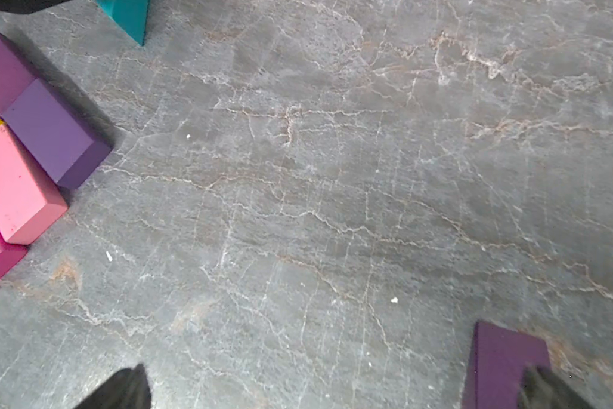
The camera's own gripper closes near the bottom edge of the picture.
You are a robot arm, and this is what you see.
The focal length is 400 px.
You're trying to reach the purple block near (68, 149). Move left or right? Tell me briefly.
Left.
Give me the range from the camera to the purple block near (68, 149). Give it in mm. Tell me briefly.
It's roughly 218 mm from the lens.
